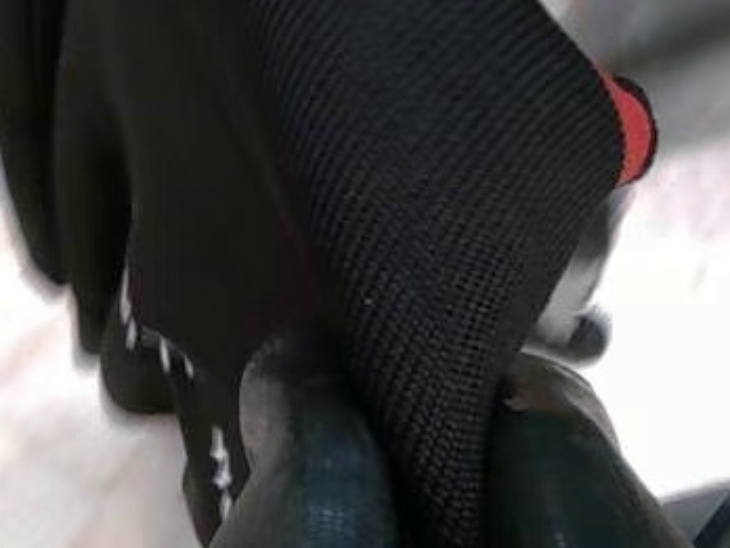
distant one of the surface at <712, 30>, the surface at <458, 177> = the surface at <712, 30>
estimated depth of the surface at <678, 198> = 93.1 cm
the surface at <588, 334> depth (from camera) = 87.3 cm
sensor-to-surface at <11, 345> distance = 81.4 cm
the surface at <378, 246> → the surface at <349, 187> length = 0.7 cm
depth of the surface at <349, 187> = 7.6 cm
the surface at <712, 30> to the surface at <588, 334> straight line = 55.9 cm
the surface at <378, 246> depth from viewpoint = 7.3 cm
